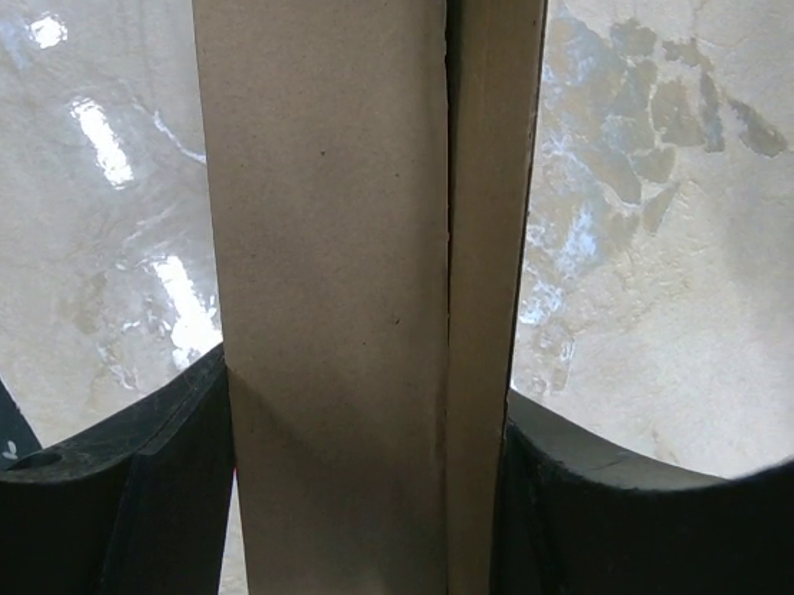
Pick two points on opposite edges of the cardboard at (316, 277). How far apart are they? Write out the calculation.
True size ≈ 4.8 cm
Opposite edges: (220, 279), (446, 275)
Apparent size = √((446 − 220)² + (279 − 275)²) = 226 px
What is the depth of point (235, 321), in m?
0.122
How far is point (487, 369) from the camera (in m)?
0.095
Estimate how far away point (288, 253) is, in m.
0.118
